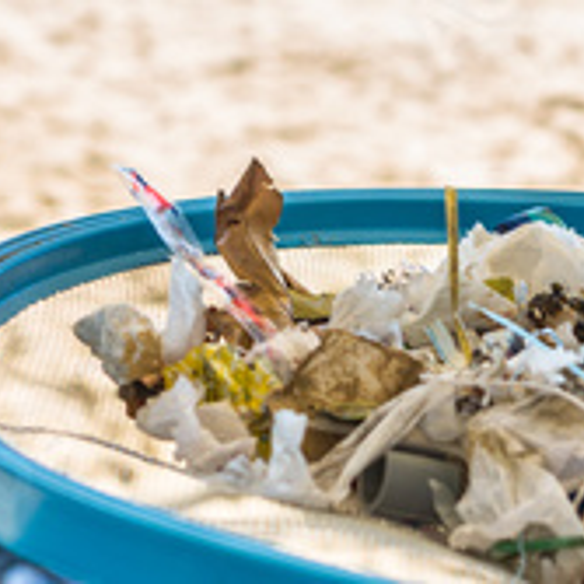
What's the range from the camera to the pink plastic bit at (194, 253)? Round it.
~88 centimetres
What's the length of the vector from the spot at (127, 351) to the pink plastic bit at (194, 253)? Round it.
~6 centimetres
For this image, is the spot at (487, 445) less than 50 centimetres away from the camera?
no
